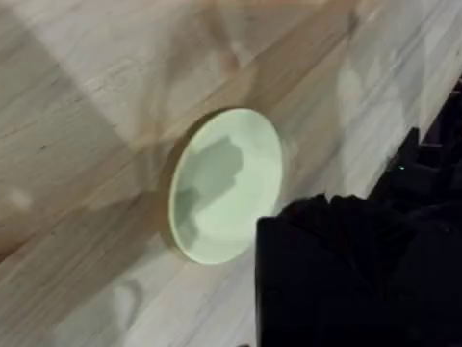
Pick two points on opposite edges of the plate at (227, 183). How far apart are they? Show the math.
True span ≈ 11.5 cm
Edge pixels: (184, 255), (264, 116)
Apparent span = √((264 - 184)² + (255 - 116)²) = 160 px
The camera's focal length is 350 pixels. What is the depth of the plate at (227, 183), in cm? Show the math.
Distance from the camera = focal length × true span / apparent span = 350 × 11.5 / 160 = 25.2 cm
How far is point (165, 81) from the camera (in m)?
0.20
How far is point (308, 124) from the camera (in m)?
0.33
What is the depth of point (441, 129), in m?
1.47
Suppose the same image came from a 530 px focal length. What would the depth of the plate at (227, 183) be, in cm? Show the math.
Distance from the camera = focal length × true span / apparent span = 530 × 11.5 / 160 = 38.1 cm
